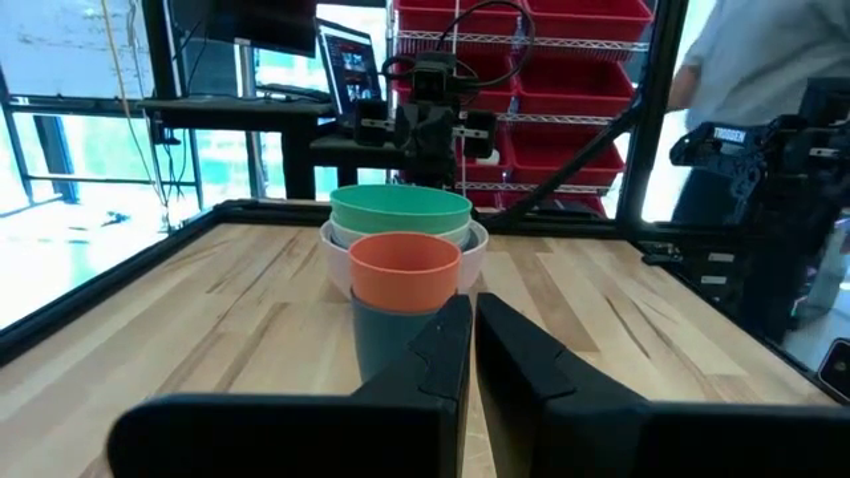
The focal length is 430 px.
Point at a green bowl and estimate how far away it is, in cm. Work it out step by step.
Pixel: (426, 201)
Opposite edges: (332, 209), (470, 209)
Apparent span = 470 − 332 = 138 px
Actual span ≈ 15.1 cm
Distance = focal length × actual span ÷ apparent span = 430 × 15.1 ÷ 138 = 47.1 cm
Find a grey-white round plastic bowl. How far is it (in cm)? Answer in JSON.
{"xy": [335, 252], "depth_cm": 42.1}
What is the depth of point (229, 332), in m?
0.43
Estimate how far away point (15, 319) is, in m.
0.40
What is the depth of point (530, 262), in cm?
65.7
